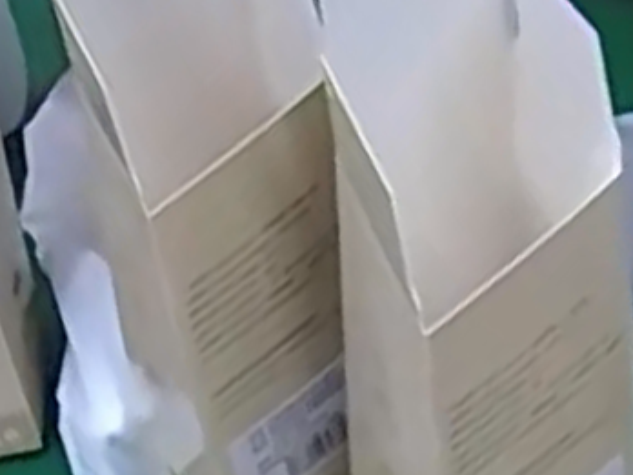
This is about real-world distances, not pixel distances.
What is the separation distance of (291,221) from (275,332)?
2.9 cm

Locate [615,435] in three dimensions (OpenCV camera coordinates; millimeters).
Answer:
(70, 47, 337)

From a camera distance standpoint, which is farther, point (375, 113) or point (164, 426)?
point (164, 426)

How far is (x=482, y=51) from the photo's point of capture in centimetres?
34.0

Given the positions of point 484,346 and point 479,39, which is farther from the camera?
point 479,39

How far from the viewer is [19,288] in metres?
0.481

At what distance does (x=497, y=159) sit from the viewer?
358 mm

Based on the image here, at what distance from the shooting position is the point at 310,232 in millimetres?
347

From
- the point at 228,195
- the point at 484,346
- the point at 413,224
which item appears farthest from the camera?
the point at 413,224

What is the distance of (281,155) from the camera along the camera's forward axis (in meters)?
0.330

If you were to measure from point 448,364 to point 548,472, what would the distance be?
5.8 cm

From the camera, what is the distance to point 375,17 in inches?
12.32

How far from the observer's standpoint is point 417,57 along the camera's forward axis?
1.075ft

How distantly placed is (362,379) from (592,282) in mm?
83

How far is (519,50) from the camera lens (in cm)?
34.6

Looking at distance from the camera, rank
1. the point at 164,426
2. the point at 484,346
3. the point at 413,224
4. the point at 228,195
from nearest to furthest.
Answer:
1. the point at 484,346
2. the point at 228,195
3. the point at 413,224
4. the point at 164,426

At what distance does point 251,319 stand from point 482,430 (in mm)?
69

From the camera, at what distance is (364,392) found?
0.371m

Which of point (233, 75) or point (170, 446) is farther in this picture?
point (170, 446)

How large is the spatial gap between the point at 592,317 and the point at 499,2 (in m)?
0.078

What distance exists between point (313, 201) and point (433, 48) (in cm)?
4.6

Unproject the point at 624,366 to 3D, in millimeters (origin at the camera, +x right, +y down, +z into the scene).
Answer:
(70, 29, 328)

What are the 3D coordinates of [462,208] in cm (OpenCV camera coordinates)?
(3.6, -0.7, 35.9)
